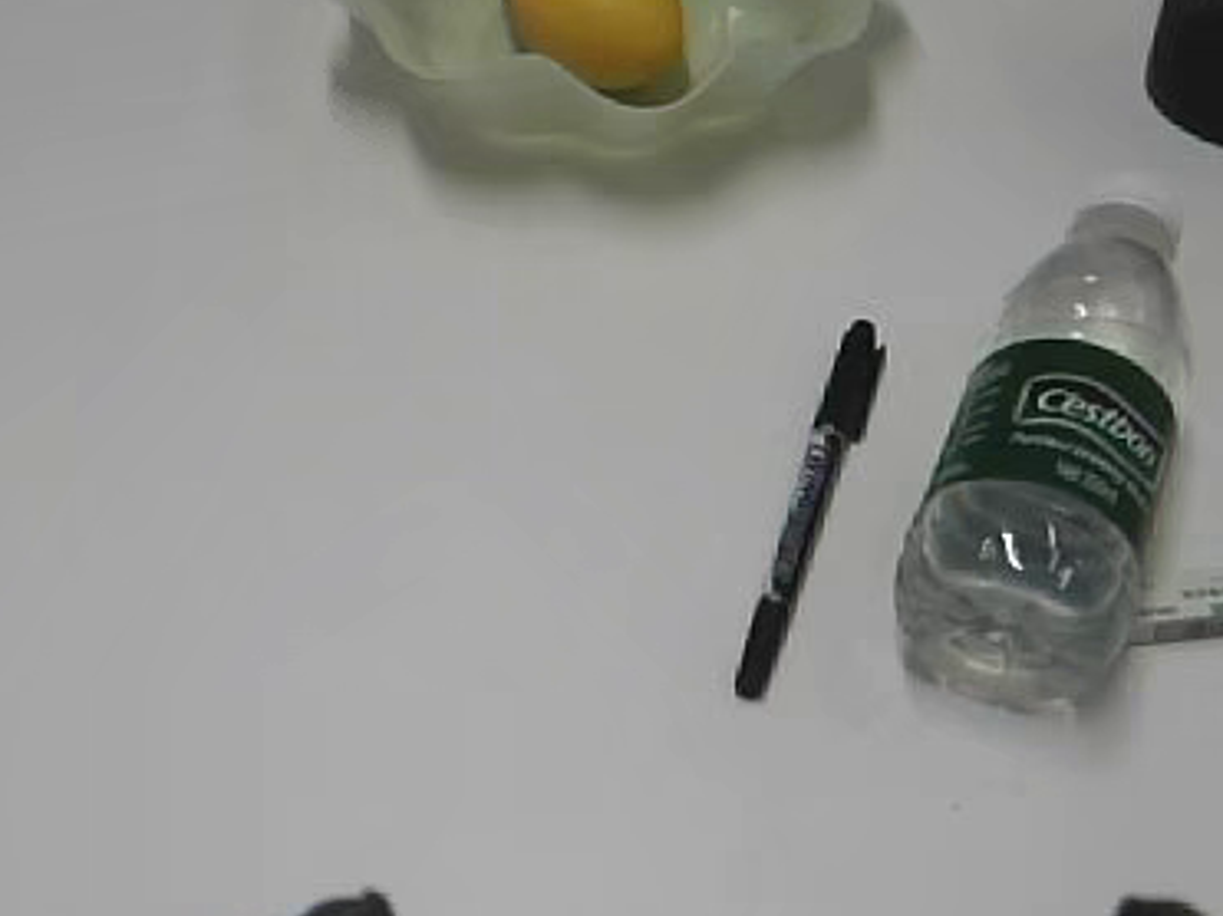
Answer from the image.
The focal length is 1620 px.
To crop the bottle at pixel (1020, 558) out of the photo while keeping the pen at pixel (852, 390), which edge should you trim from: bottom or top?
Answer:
bottom
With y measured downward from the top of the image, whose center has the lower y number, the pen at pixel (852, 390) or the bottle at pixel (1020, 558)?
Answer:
the pen
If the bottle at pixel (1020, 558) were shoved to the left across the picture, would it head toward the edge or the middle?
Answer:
the middle
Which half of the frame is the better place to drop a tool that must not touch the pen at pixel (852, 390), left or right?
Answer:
left
